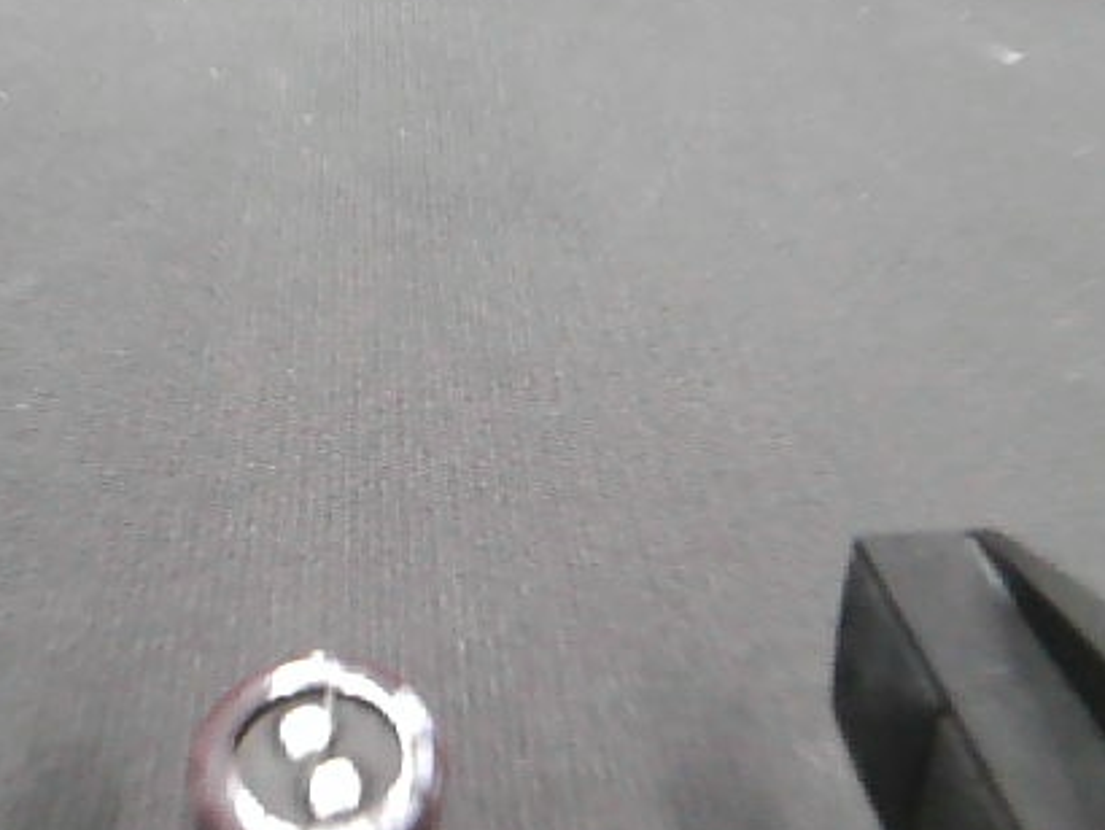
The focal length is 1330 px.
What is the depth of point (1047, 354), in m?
0.316
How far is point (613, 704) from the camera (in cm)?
22.0
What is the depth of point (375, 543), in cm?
24.8
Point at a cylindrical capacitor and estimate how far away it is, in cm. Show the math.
Location: (316, 755)
Edges: (192, 801), (437, 801)
Span in the image = 437 - 192 = 245 px
True span ~ 2.8 cm
Depth = focal length * true span / span in the image = 1330 * 2.8 / 245 = 15.2 cm
